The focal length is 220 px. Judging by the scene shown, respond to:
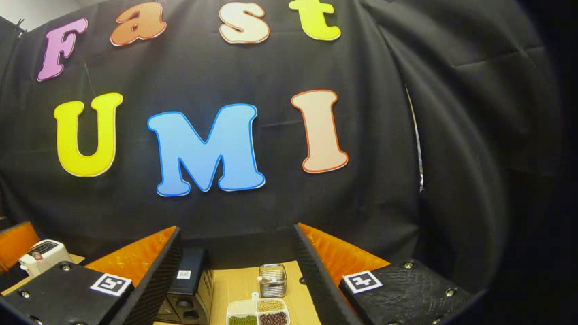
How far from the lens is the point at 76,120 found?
0.454 metres

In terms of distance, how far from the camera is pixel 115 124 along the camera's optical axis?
516mm

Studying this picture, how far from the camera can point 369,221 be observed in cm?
78.5

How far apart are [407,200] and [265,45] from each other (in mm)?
876

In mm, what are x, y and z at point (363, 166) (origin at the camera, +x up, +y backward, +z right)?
(-21, -765, 276)

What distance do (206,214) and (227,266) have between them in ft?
0.815

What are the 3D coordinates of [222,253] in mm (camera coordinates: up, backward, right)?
(-357, -658, -202)

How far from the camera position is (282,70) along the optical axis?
2.193 ft

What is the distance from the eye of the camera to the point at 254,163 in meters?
0.652

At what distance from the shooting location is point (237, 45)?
62.3 centimetres

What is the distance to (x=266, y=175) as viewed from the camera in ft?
2.190

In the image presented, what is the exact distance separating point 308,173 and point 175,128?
1.462ft

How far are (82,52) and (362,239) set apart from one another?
1.386 metres

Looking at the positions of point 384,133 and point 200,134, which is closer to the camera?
point 200,134

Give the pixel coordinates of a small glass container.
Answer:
(272, 279)

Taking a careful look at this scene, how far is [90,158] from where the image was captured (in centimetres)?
48.7
